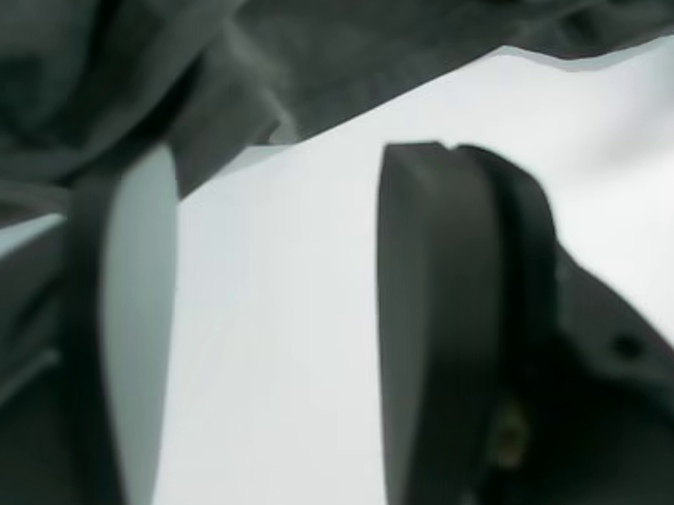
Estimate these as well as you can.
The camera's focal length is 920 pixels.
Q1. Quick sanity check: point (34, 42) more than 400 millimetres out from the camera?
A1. nope

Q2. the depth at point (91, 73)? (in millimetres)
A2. approx. 210 millimetres

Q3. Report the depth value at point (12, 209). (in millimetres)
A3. approx. 186 millimetres

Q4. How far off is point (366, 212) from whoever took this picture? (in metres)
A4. approx. 0.251 metres

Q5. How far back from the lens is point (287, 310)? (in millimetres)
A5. approx. 239 millimetres

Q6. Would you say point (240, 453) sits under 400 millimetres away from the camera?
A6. yep

